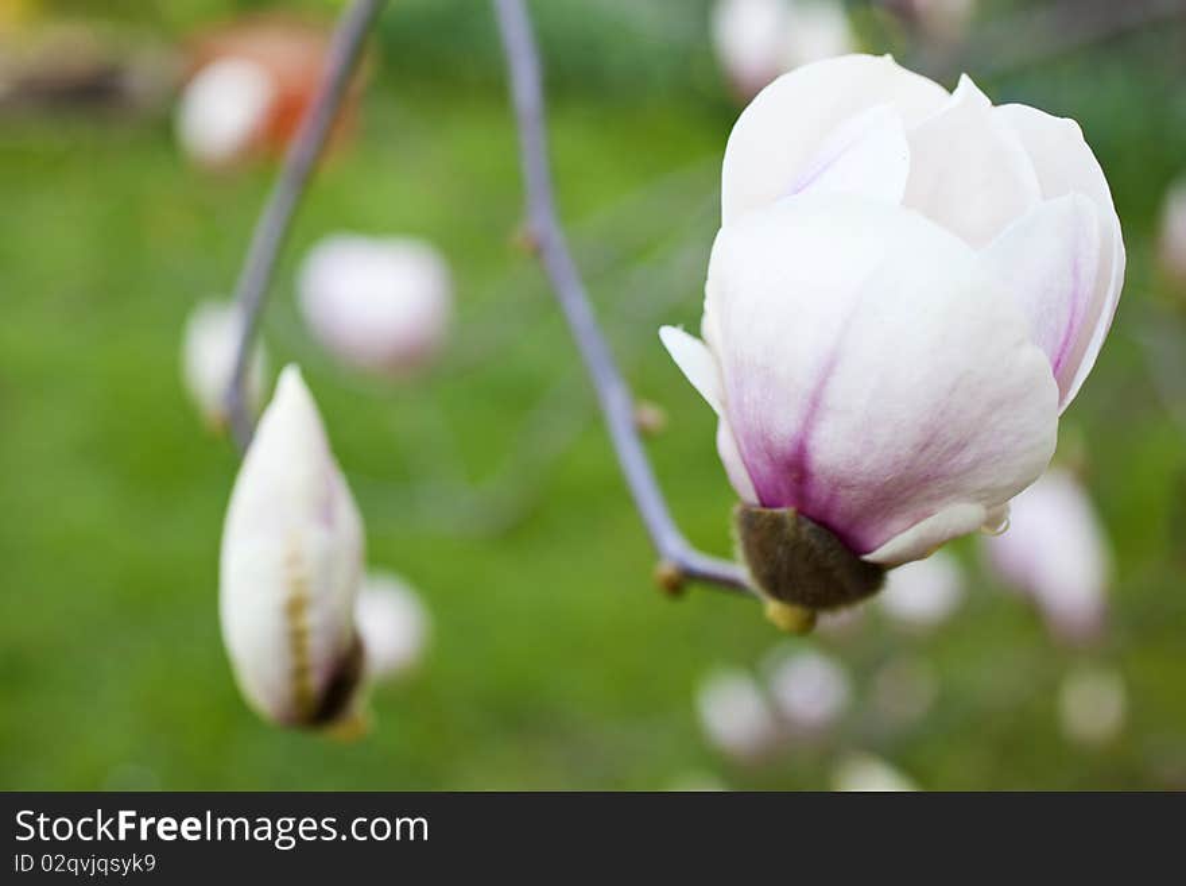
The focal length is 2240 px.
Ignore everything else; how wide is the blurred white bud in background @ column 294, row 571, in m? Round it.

0.03 m

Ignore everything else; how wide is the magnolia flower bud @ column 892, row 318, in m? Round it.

0.06 m

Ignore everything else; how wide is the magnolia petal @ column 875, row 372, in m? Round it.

0.06 m

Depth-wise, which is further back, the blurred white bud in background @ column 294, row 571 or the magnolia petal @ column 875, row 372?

The blurred white bud in background

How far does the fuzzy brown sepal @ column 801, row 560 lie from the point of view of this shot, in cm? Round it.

37 cm

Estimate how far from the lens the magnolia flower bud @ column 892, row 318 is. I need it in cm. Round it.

33 cm

